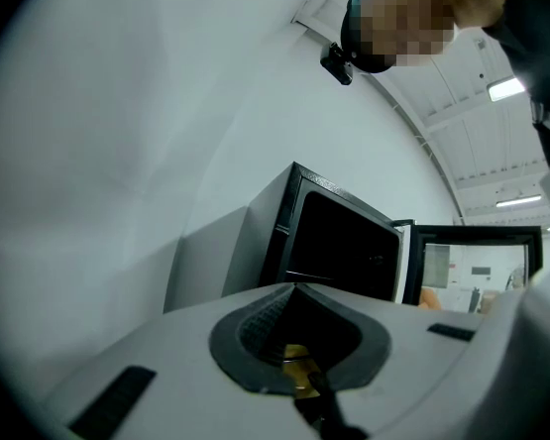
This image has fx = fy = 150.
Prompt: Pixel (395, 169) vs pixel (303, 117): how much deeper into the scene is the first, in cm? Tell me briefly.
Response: Close to 30.5cm.

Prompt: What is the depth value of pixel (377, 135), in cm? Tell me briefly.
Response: About 88.0cm from the camera.

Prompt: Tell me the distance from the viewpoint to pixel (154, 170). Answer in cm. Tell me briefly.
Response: Its depth is about 37.7cm.

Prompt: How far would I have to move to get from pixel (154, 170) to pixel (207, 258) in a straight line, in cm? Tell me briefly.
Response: Estimated: 31.3cm.

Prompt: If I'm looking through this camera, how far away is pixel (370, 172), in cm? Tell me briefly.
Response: Somewhere near 79.7cm.

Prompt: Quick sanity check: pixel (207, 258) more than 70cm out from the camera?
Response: no

